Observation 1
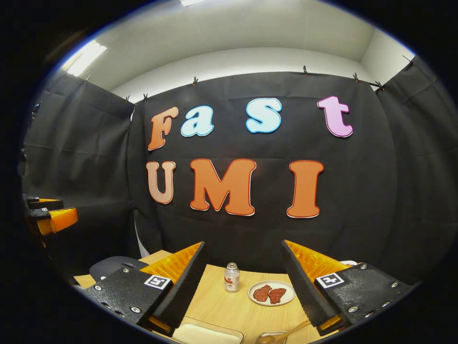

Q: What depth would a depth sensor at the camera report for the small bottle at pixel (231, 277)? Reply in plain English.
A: Close to 47.2 cm.
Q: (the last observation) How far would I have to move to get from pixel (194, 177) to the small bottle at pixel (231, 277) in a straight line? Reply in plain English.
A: approx 61.0 cm
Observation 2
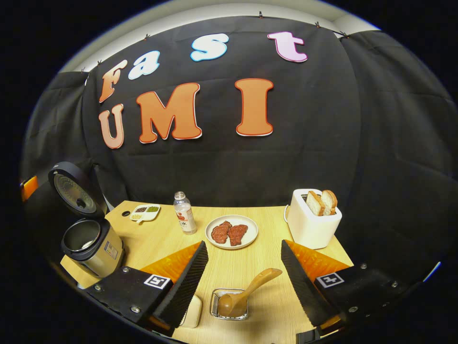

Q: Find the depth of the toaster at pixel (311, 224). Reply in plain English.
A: It's roughly 37.0 cm from the lens.
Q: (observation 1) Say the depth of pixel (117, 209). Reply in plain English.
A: Pixel (117, 209) sits about 87.4 cm away.
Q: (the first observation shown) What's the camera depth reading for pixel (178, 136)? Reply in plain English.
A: It's 91.6 cm away.
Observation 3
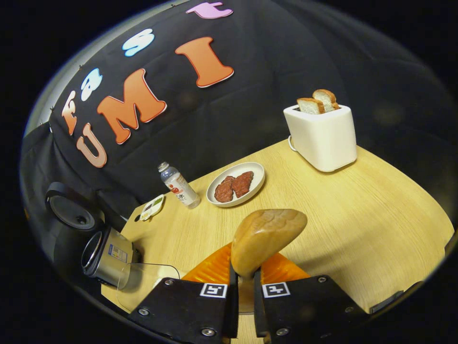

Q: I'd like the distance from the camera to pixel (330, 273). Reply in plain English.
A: Close to 14.3 cm.
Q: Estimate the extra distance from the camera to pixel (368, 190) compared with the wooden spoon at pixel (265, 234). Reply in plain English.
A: 14.4 cm.
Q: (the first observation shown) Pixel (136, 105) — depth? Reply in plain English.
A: Approximately 107.0 cm.
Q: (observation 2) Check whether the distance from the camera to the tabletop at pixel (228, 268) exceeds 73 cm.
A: No
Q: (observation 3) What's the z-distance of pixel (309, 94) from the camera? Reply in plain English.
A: Close to 52.7 cm.
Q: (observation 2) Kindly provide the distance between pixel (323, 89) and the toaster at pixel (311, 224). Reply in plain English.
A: That's roughly 68.6 cm.
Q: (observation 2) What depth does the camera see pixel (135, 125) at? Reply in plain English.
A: Approximately 70.8 cm.
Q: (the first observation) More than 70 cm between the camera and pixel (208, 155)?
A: Yes
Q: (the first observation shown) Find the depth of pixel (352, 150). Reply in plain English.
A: 58.4 cm from the camera.
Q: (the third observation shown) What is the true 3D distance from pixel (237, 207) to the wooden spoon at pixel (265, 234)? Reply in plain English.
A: Straight line: 34.2 cm.
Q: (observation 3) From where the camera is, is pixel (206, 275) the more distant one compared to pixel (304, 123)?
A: No
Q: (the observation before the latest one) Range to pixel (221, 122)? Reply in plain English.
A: I'd say 66.3 cm.
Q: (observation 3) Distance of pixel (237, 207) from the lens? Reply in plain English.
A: Maybe 40.6 cm.
